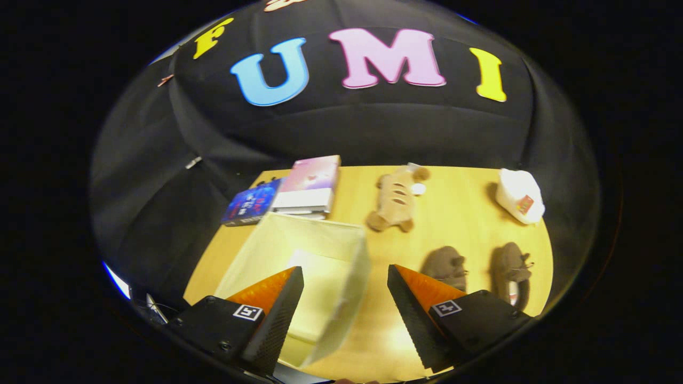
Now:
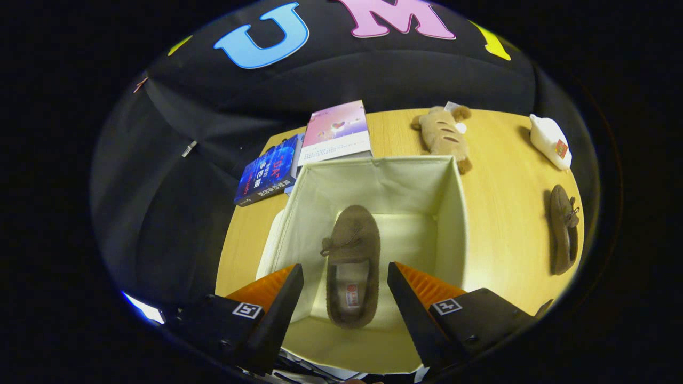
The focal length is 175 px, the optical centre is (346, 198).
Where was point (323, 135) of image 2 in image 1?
[297, 184]
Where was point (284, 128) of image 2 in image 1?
[276, 166]
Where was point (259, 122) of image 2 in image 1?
[257, 154]
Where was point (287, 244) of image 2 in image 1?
[244, 262]
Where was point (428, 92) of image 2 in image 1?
[404, 146]
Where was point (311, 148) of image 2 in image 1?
[285, 194]
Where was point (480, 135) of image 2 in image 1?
[438, 194]
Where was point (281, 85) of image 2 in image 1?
[279, 127]
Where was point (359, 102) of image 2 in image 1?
[335, 157]
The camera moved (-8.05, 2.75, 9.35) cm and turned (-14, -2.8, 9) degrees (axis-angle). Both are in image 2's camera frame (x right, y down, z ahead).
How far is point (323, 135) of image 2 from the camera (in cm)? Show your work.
Match in image 1: (297, 184)
Lens distortion: too large to triangulate
Depth by eye ≈ 39.0 cm
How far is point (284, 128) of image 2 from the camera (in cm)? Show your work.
Match in image 1: (276, 166)
Lens distortion: too large to triangulate
Depth by eye ≈ 70.2 cm
